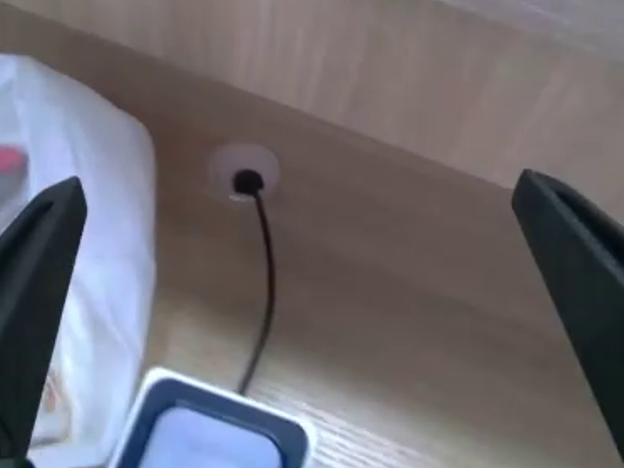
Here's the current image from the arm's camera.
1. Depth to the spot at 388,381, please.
35.9 cm
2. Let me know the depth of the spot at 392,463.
33.0 cm
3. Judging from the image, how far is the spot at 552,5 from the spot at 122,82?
37.4 cm
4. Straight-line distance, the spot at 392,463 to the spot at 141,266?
18.8 cm
